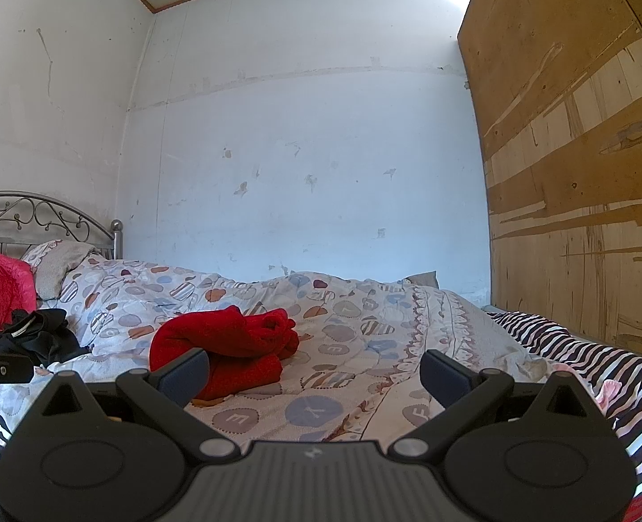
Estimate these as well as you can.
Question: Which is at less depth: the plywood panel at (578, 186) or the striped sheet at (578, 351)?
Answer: Pretty sure it's the striped sheet.

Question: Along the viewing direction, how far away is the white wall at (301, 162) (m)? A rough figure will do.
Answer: Depth: 1.82 metres.

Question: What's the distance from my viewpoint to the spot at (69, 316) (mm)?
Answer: That's 759 millimetres.

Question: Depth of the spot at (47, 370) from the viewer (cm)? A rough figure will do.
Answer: It's about 45 centimetres away.

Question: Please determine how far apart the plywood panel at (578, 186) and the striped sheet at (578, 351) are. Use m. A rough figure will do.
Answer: Best guess: 0.60 metres.

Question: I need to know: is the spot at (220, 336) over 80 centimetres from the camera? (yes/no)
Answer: No

